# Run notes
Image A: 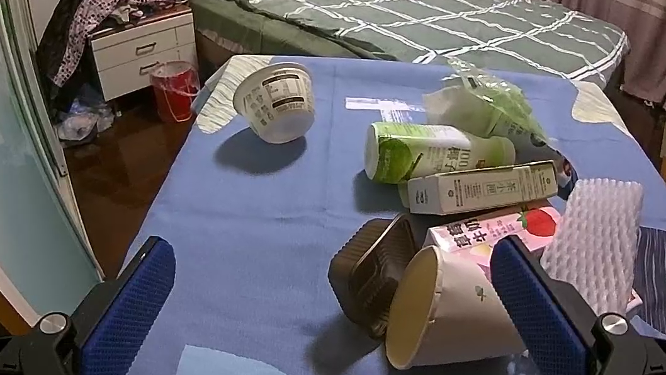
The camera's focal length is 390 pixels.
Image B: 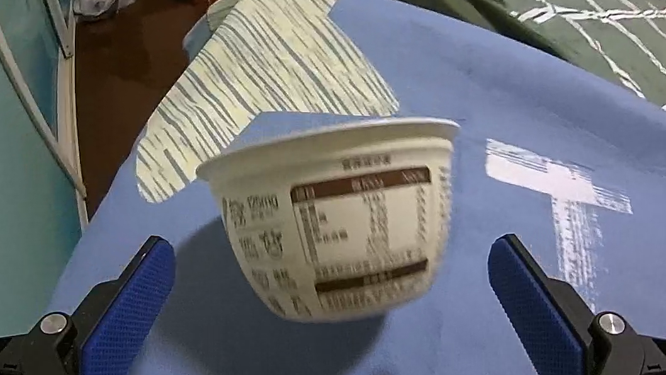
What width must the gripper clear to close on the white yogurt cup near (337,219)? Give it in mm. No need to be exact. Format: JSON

{"result_mm": 68}

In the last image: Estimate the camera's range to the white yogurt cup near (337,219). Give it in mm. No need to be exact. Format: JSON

{"result_mm": 97}

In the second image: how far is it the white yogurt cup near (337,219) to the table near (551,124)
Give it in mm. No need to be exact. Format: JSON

{"result_mm": 200}

